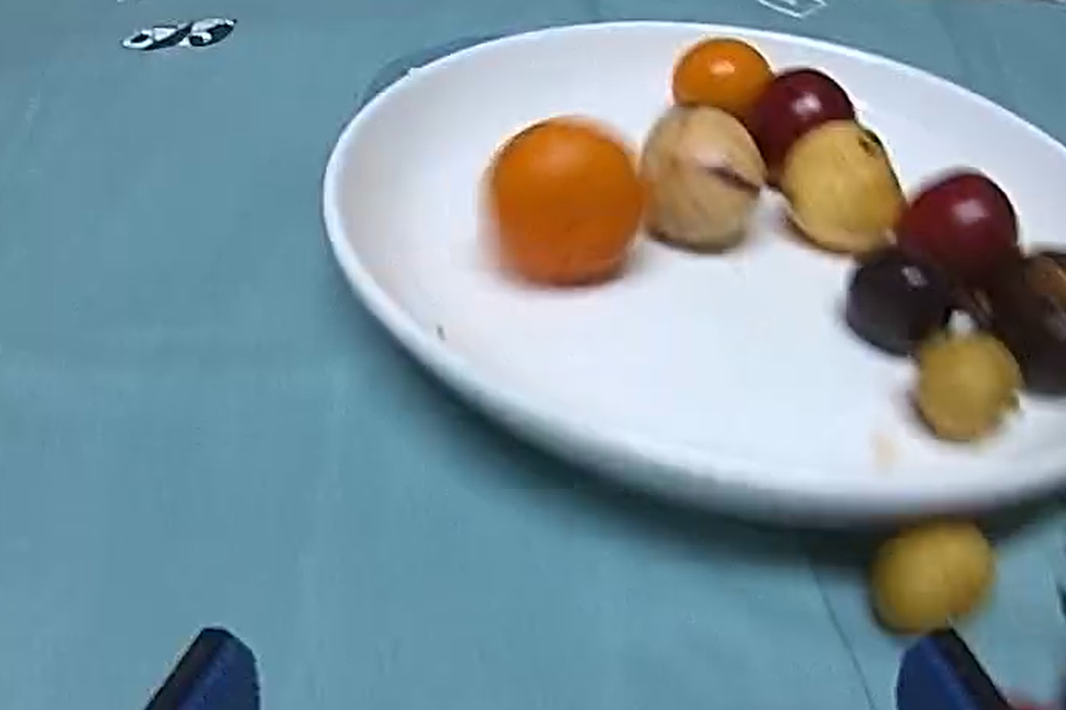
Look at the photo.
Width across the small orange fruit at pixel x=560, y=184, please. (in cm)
4.2 centimetres
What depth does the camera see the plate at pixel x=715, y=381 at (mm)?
242 millimetres
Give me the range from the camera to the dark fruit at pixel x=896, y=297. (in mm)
241 millimetres
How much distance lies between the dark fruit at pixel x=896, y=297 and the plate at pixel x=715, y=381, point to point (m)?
0.054 metres
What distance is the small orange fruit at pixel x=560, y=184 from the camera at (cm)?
25.0 centimetres
